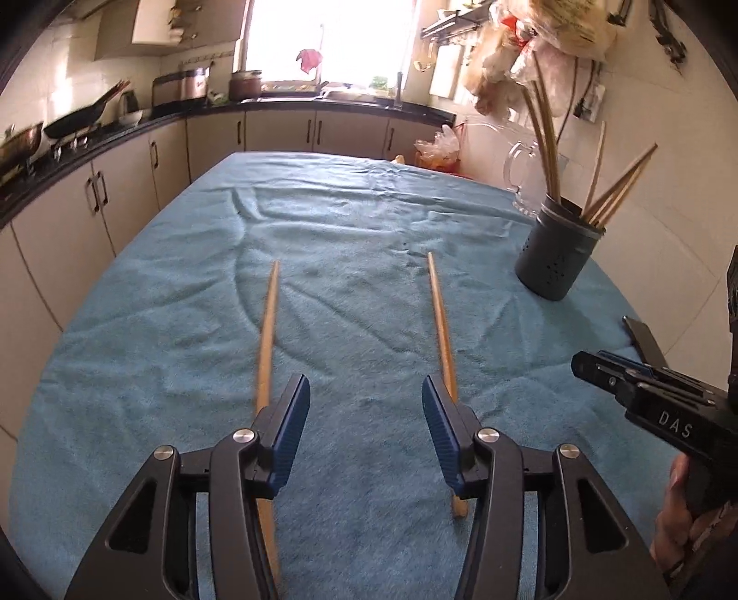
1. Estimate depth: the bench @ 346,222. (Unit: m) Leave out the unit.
0.311
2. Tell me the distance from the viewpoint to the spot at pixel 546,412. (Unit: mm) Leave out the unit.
164
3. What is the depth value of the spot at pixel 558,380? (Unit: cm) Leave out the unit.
18.8
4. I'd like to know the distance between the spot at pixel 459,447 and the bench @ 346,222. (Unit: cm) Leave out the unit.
27.9
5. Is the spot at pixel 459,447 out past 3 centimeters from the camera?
Yes.
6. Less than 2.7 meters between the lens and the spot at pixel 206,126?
Yes.
